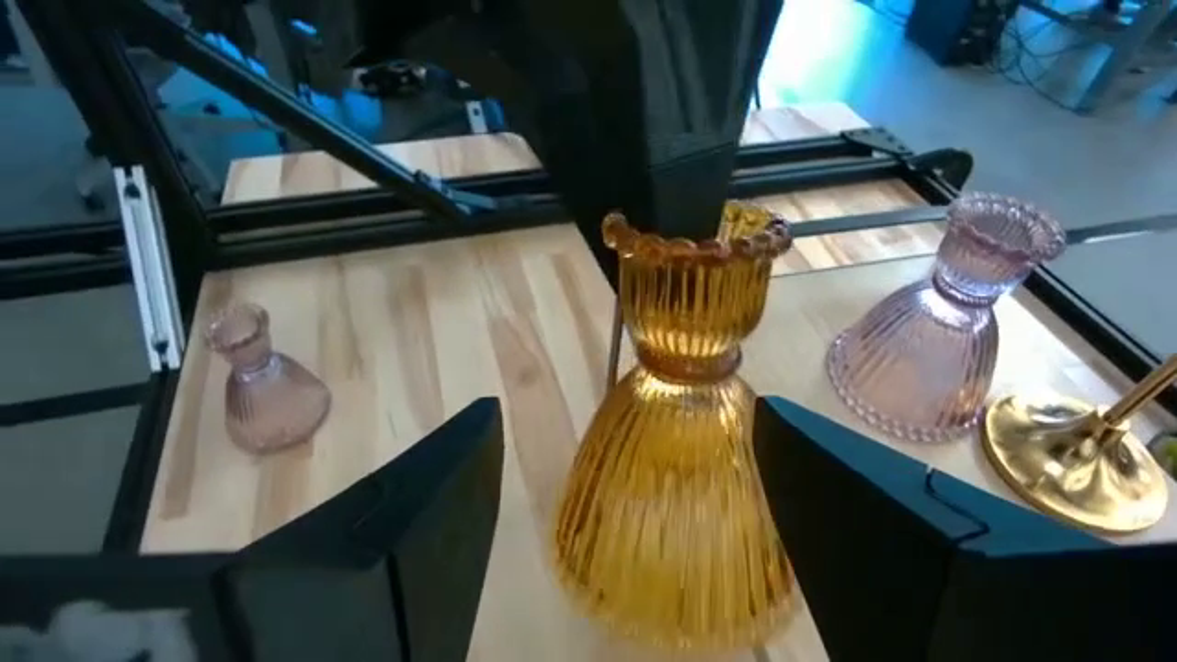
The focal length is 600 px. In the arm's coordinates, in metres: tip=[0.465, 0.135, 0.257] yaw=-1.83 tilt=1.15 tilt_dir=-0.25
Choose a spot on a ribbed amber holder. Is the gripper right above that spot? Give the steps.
Ribbed amber holder: pixel (672, 563)
Spot straight below the gripper: (637, 500)
Gap right in the picture ~ 0.007 m
Gap up in the picture ~ -0.011 m
Picture right, in the arm's axes = (cos(yaw), sin(yaw)) = (cos(-1.83), sin(-1.83)) = (-0.256, -0.967)
Picture up, in the arm's axes = (-sin(yaw), cos(yaw)) = (0.967, -0.256)
Move = gap right * picture right + gap up * picture up = 0.007 * (-0.256, -0.967) + (-0.011) * (0.967, -0.256) = (-0.012, -0.004) m
New position = tip + move = (0.465, 0.135) + (-0.012, -0.004) = (0.453, 0.131) m
Distance to move = sqrt((-0.012)**2 + (-0.004)**2) = 0.013 m
Lined up (within 0.02 m)? 0.013 < 0.02, so yes
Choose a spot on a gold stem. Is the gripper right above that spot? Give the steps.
Gold stem: pixel (1154, 383)
Spot straight below the gripper: (637, 500)
Gap right in the picture ~ 0.191 m
Gap up in the picture ~ 0.072 m
Picture right, in the arm's axes = (cos(yaw), sin(yaw)) = (cos(-1.83), sin(-1.83)) = (-0.256, -0.967)
Picture up, in the arm's axes = (-sin(yaw), cos(yaw)) = (0.967, -0.256)
Move = gap right * picture right + gap up * picture up = 0.191 * (-0.256, -0.967) + 0.072 * (0.967, -0.256) = (0.021, -0.203) m
New position = tip + move = (0.465, 0.135) + (0.021, -0.203) = (0.486, -0.068) m
Distance to move = sqrt(0.021**2 + (-0.203)**2) = 0.204 m
Lined up (within 0.02 m)? 0.204 >= 0.02, so no
